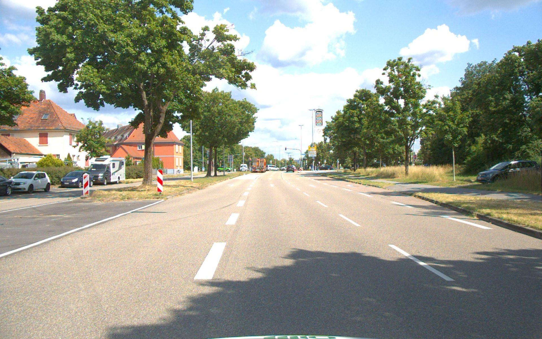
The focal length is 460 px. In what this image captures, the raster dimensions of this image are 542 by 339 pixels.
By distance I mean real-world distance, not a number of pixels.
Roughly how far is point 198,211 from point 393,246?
8.15 metres

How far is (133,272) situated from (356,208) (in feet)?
38.4

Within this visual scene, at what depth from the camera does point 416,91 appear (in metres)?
49.7

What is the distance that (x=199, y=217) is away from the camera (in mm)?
13503

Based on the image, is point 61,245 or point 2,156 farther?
point 2,156

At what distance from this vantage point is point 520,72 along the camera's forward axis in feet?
163

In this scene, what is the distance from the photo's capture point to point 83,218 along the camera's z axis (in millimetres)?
13363

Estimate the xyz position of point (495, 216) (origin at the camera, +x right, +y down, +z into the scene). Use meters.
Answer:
(6.50, 1.41, 13.44)

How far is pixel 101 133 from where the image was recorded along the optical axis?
2098 inches

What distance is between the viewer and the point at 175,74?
23.6 meters

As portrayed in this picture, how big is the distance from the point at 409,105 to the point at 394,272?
50.1 metres

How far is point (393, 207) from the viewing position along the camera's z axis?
57.2ft

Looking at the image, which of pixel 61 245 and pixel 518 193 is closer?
pixel 61 245

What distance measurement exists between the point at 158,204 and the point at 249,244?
10431 millimetres

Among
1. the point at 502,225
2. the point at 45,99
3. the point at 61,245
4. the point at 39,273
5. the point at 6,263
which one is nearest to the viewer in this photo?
the point at 39,273

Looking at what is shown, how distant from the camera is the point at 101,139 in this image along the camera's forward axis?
52927 mm

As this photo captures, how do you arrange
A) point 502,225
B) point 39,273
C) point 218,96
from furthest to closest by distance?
point 218,96, point 502,225, point 39,273

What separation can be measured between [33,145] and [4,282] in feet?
197

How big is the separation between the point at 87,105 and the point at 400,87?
34386mm

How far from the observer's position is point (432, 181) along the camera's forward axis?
36.8 metres

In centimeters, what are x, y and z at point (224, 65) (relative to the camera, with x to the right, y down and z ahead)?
(-340, -647, 3050)

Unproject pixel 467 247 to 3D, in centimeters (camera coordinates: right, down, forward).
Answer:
(371, 150, 883)

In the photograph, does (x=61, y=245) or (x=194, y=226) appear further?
(x=194, y=226)
